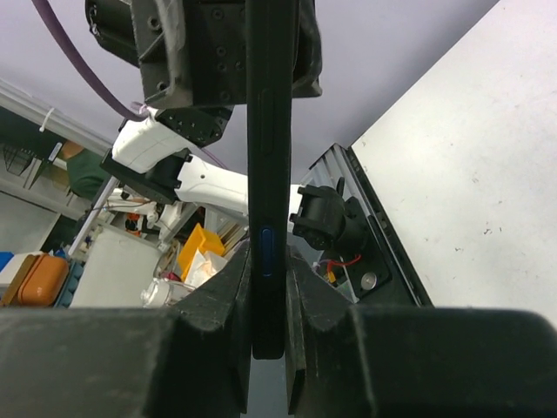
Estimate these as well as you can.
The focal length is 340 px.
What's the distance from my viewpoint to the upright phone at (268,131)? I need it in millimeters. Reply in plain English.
The upright phone at (268,131) has a depth from the camera of 92 mm.
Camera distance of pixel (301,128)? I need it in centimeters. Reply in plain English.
The distance from the camera to pixel (301,128) is 77.1 cm.
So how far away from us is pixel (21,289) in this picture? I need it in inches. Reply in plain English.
In this image, the depth of pixel (21,289) is roughly 85.1 in.
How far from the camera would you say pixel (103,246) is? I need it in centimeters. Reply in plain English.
From the lens, pixel (103,246) is about 279.8 cm away.
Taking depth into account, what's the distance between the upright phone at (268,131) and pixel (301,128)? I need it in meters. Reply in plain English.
Straight-line distance, the upright phone at (268,131) to pixel (301,128): 0.699 m.
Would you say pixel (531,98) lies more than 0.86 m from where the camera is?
nope
